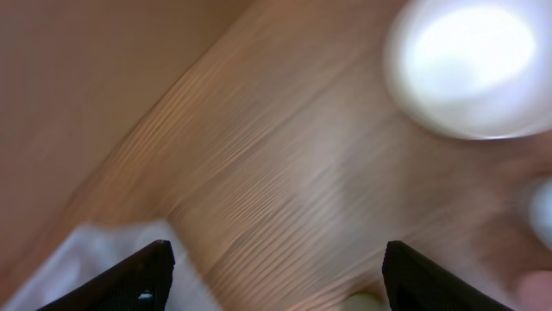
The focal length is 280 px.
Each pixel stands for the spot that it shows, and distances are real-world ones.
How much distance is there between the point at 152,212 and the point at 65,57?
257 millimetres

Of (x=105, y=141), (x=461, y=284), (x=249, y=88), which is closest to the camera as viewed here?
(x=461, y=284)

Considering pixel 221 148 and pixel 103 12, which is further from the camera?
pixel 221 148

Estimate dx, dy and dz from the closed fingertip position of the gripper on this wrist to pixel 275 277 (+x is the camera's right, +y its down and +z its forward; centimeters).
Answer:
(0.3, 13.8, 29.8)

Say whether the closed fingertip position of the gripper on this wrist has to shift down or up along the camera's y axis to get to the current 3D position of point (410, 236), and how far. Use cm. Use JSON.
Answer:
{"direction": "down", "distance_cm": 6.5}

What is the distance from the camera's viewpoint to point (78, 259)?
413 millimetres

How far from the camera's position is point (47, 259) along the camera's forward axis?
0.544m

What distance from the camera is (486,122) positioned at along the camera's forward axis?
1.032 feet

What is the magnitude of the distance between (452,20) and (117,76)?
426mm

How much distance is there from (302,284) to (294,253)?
1.69 inches

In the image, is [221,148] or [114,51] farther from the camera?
[221,148]

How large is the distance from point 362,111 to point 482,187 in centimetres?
16.0

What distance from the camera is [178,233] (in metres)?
0.445

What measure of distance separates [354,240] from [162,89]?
36.4 cm

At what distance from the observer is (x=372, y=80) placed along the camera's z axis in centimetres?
35.5

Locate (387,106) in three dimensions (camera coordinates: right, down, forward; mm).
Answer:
(143, -59, 349)

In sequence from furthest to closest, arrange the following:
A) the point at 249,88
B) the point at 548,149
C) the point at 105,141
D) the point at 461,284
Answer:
the point at 105,141 > the point at 249,88 > the point at 548,149 > the point at 461,284

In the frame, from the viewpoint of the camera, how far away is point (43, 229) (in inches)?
21.45

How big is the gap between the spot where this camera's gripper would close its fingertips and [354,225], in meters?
0.290

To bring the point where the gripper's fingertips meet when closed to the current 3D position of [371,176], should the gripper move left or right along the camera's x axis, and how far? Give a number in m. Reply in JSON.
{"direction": "right", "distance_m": 0.124}

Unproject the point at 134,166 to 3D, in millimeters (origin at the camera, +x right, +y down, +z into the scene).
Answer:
(-238, 20, 477)

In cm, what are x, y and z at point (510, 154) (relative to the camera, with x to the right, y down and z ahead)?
(26.2, 0.0, 30.7)

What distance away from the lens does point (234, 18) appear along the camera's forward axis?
0.412 m

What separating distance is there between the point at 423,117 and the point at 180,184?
358 mm

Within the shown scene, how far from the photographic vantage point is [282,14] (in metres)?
0.395

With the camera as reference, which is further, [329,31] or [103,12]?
[329,31]

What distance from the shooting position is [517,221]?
0.304 metres
